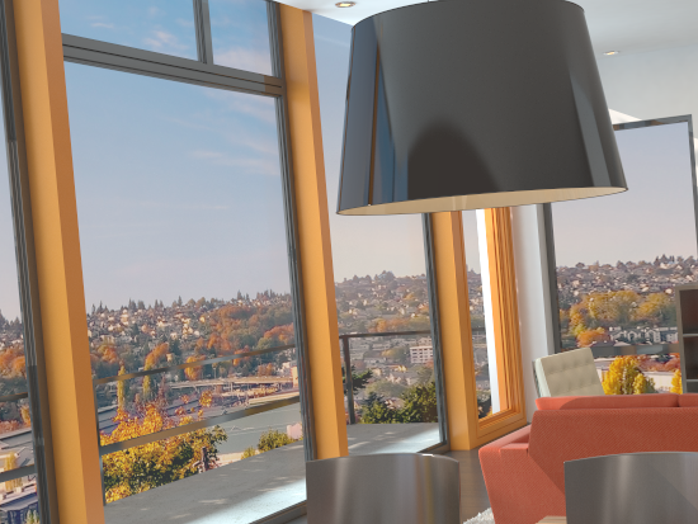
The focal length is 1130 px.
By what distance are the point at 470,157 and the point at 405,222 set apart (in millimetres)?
6683

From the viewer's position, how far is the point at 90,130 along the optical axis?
226 inches

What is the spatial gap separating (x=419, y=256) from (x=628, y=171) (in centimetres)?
221

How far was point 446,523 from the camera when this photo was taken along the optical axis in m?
3.00

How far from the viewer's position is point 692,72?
9.25 metres

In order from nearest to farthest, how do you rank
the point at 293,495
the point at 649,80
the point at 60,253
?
the point at 60,253, the point at 293,495, the point at 649,80

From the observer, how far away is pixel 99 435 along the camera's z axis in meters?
5.62

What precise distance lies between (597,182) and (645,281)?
26.0 ft

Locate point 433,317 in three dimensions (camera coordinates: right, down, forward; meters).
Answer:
(0.67, 0.44, 8.87)

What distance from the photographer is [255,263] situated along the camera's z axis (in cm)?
686

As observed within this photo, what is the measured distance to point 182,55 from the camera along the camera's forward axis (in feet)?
21.0

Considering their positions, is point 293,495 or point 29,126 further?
point 293,495

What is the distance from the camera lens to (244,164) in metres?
6.83

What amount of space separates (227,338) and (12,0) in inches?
86.7

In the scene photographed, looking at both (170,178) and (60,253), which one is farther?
(170,178)

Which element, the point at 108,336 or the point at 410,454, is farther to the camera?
the point at 108,336

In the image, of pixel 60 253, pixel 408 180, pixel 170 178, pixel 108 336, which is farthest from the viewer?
pixel 170 178

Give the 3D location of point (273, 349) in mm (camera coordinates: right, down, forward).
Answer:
(-456, 536, 6948)

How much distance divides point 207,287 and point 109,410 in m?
1.03

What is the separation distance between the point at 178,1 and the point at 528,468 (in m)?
3.27

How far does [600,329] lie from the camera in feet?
32.2

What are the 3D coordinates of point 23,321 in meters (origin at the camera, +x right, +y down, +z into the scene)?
(-1.46, 0.27, 5.26)

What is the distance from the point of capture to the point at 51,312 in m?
5.29
